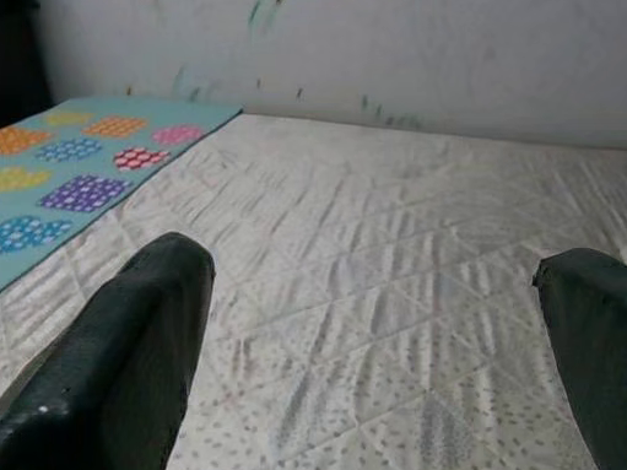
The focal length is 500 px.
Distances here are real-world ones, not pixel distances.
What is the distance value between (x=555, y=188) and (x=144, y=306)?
1079 millimetres

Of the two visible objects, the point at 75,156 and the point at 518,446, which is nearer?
the point at 518,446

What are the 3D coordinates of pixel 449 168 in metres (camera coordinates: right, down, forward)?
(0.301, -0.145, 1.094)

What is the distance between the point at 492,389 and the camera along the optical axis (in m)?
0.55

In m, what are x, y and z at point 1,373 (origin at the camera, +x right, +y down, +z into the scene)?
(-0.347, 0.155, 0.575)

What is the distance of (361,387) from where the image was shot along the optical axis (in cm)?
55.2

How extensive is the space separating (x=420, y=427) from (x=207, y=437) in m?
0.21

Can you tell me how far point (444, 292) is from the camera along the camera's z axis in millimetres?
705

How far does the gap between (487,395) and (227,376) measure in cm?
29.0

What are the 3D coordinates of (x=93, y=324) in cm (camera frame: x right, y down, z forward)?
(-2.8, 1.2, 6.7)

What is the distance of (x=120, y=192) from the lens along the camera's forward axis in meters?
0.97

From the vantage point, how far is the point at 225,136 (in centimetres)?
123.7

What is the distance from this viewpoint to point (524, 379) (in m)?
0.56

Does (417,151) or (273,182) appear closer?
(273,182)

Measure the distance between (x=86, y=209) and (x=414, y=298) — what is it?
1.979ft

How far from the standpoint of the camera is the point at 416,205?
93.7cm

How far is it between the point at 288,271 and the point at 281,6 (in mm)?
834

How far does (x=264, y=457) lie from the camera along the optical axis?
0.48 meters

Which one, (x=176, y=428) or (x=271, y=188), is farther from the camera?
(x=271, y=188)

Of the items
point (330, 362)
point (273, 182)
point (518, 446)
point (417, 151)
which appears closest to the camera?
point (518, 446)

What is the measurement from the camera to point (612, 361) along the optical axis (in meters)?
0.07

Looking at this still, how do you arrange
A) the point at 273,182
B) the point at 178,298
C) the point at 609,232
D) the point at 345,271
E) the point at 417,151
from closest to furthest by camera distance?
the point at 178,298, the point at 345,271, the point at 609,232, the point at 273,182, the point at 417,151

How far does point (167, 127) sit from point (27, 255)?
0.57 metres
